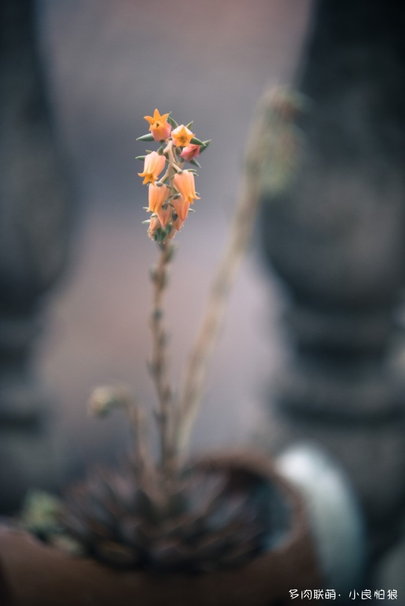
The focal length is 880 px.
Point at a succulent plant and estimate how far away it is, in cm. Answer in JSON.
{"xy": [174, 519], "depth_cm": 51.6}
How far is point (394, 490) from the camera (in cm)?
75.2
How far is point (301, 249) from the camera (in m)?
0.73
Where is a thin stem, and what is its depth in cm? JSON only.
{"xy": [161, 358], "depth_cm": 45.7}
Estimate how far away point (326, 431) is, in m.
0.76
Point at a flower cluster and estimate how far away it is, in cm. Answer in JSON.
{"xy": [173, 175], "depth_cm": 37.3}
